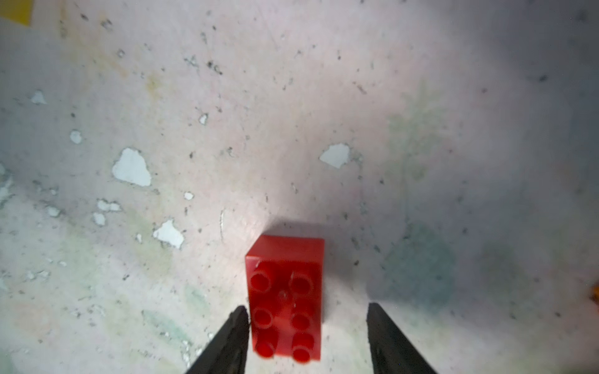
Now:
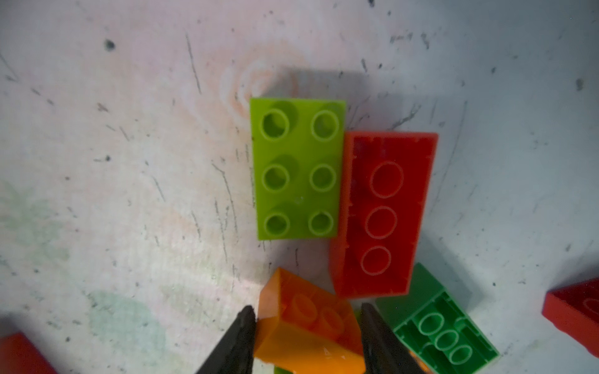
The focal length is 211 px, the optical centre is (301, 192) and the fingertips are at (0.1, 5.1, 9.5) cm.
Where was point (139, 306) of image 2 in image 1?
[448, 255]
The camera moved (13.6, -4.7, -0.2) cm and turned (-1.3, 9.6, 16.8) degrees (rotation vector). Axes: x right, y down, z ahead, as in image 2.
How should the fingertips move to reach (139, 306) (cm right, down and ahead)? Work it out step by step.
In image 1: (448, 255)
Lens distortion: small
Without the rotation = (448, 255) rotated by (1.3, -9.6, -16.8) degrees = (410, 208)
Disparity in x = 410 - 139 = 271 px
Pixels from centre = 410 - 301 = 109 px
Depth = (focal length * move right - pixels from centre * move ahead) / disparity = (211 * 13.6 - 109 * (-0.2)) / 271 = (2869.6 - (-21.8)) / 271 = 2891.4 / 271 = 10.7 cm
Right of the camera: about -8.3 cm
Down from the camera: about 5.4 cm
Offset = (right, down, depth) - fingertips = (-8.3, 5.4, 10.7) - (0.1, 5.1, 9.5) = (-8.4, 0.3, 1.2) cm
Between the fingers? no
